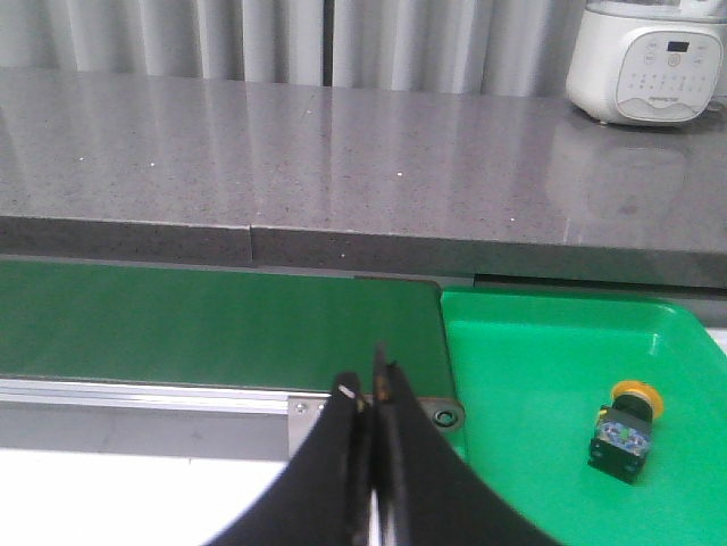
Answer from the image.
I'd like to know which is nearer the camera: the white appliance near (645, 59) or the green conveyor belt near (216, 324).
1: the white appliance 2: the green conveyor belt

2: the green conveyor belt

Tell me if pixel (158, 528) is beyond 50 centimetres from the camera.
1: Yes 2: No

2: No

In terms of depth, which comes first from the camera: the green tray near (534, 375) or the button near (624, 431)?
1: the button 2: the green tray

1: the button

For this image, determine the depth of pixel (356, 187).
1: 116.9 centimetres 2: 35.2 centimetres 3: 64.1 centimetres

3: 64.1 centimetres

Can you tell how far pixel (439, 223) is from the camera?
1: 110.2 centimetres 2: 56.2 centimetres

2: 56.2 centimetres

